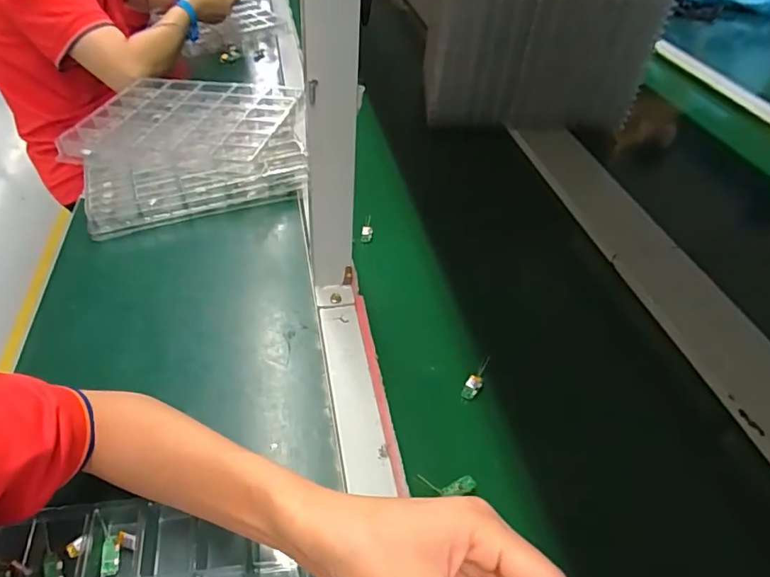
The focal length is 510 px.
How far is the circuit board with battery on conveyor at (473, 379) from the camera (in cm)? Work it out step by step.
Edges: (489, 358), (463, 399)
Actual size ≈ 4.6 cm
Size in pixels = √((489 - 463)² + (399 - 358)²) = 49 px
Distance = focal length · actual size / size in pixels = 510 · 4.6 / 49 = 47.9 cm
